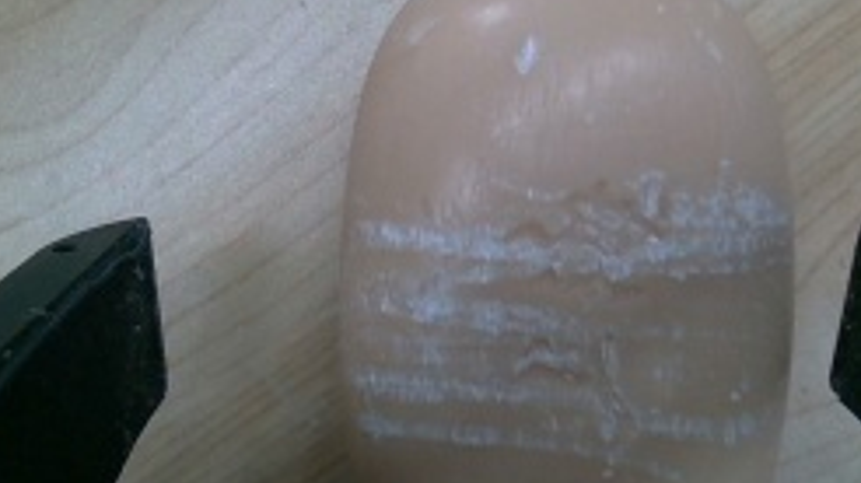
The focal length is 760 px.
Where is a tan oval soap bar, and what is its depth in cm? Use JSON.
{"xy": [561, 330], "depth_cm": 9.1}
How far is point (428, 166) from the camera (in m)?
0.09
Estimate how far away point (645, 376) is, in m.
0.09
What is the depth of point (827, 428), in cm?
11.8
